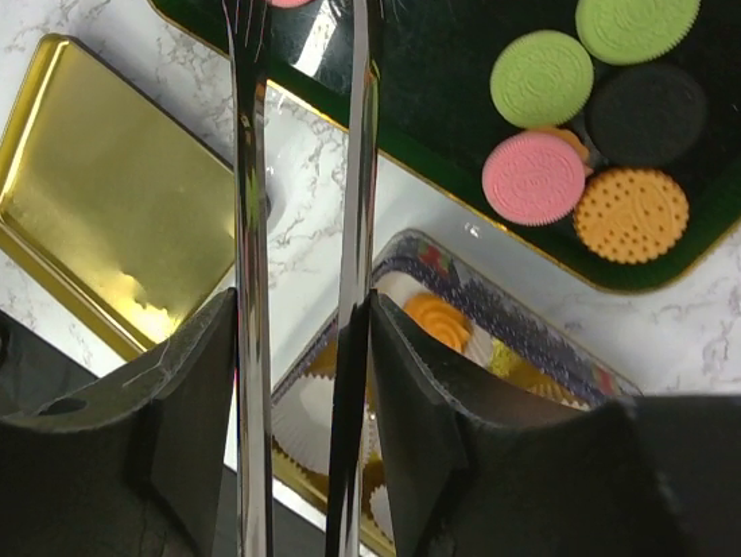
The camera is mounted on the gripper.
[request] Would a 4.7 cm forward shift leave the gripper's fingertips beyond the orange swirl cookie @ (442, 321)?
a: Yes
b: No
[reply] b
[request] Choose right or left: which side of the round orange cookie @ (631, 212) is the orange swirl cookie @ (442, 321) on in the image?
a: left
b: right
[reply] a
[request] Toward the round orange cookie @ (631, 212), does the orange swirl cookie @ (442, 321) need to move up or down in the image?
a: up
b: down
[reply] a
